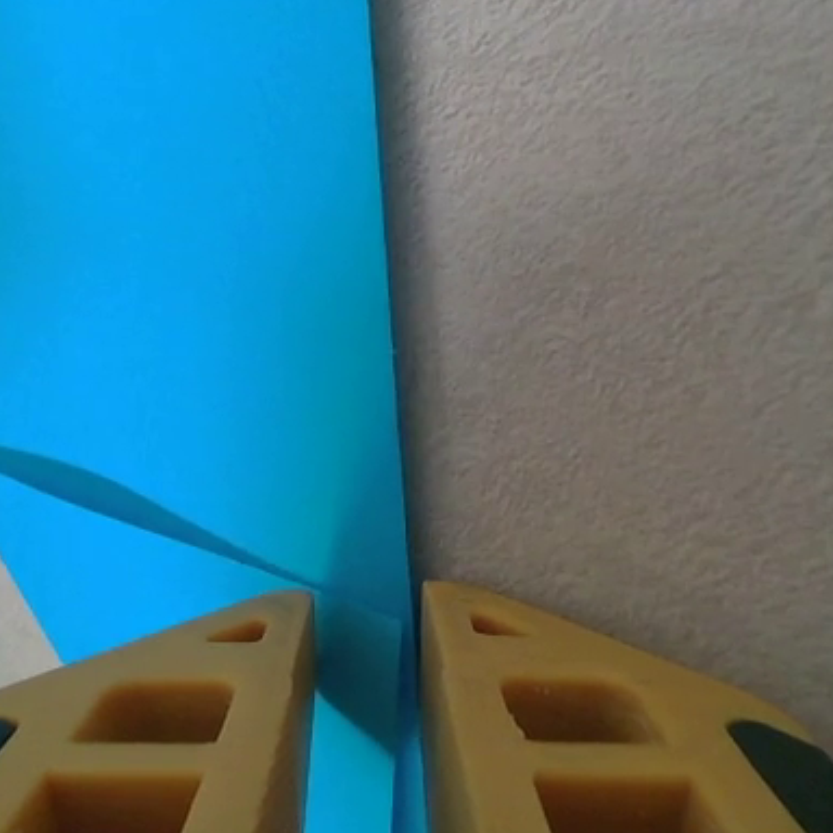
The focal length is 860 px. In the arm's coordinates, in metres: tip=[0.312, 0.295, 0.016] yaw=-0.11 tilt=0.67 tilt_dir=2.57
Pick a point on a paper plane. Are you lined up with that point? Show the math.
Paper plane: pixel (157, 191)
Where the gripper would land if it went straight down: (380, 617)
Offset right in the image ≈ -0.033 m
Offset up in the image ≈ 0.047 m
Image right, in the arm's axes = (cos(yaw), sin(yaw)) = (cos(-0.11), sin(-0.11)) = (0.994, -0.110)
Image up, in the arm's axes = (-sin(yaw), cos(yaw)) = (0.110, 0.994)
Move = offset right × image right + offset up × image up = -0.033 × (0.994, -0.110) + 0.047 × (0.110, 0.994) = (-0.028, 0.050) m
Target = tip + move = (0.312, 0.295) + (-0.028, 0.050) = (0.284, 0.345) m
Length of the move = √((-0.028)² + 0.050²) = 0.057 m
Lined up (within 0.02 m)? 0.057 ≥ 0.02, so no
